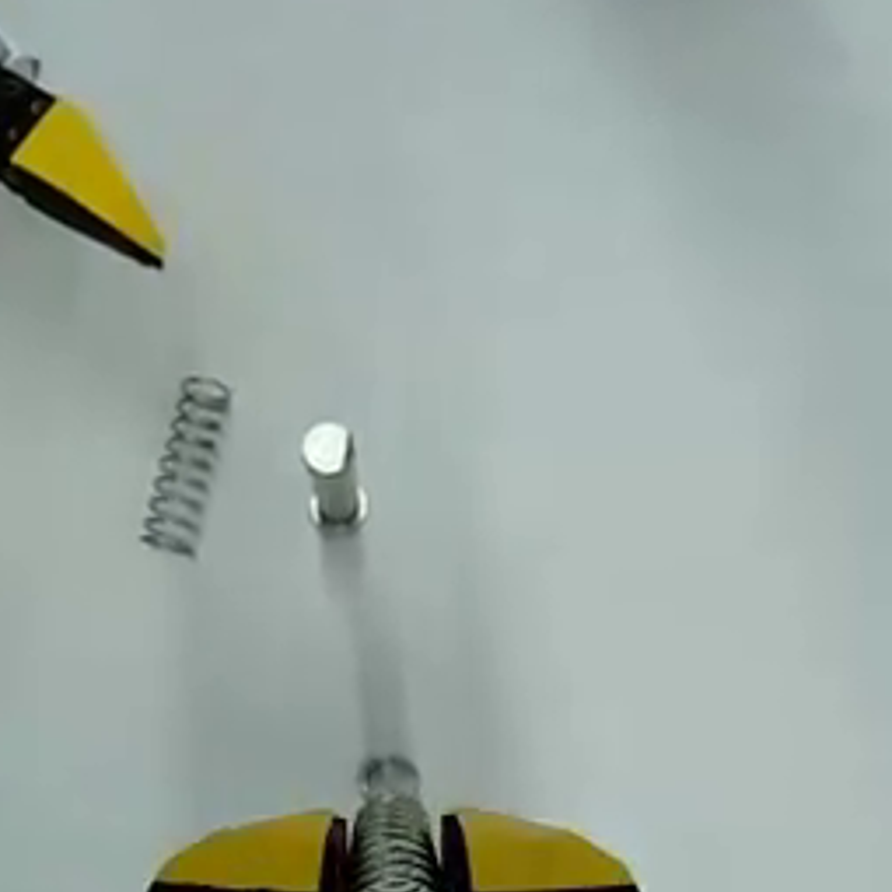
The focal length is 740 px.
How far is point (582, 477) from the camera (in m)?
0.21
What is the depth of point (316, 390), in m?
0.22
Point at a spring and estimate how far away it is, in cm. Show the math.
Location: (173, 526)
Opposite edges: (167, 549), (209, 379)
Span in pixels = √((209 - 167)² + (549 - 379)²) = 175 px
Physical span ≈ 5.3 cm
Distance from the camera = focal length · physical span / span in pixels = 740 · 5.3 / 175 = 22.4 cm
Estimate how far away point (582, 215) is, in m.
0.24
